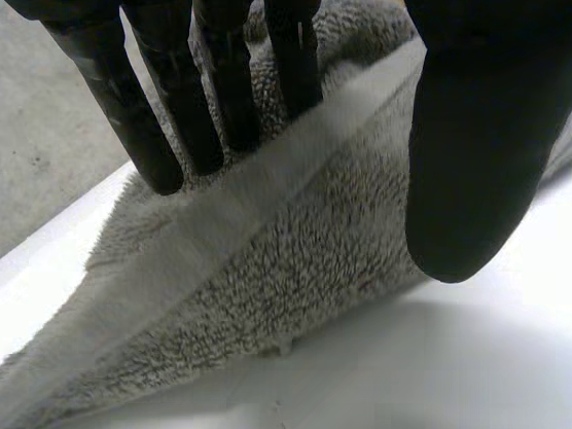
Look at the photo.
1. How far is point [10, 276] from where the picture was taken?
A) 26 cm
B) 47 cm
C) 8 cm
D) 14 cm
B
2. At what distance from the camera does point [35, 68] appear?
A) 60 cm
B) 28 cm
A
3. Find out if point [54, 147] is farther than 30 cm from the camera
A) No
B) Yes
B
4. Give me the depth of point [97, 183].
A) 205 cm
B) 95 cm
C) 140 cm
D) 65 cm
D
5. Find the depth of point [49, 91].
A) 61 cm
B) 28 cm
A
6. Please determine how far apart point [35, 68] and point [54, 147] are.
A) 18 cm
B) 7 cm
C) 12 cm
C
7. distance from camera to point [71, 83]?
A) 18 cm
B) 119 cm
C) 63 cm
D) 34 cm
C
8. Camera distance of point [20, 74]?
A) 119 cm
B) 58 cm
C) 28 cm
B
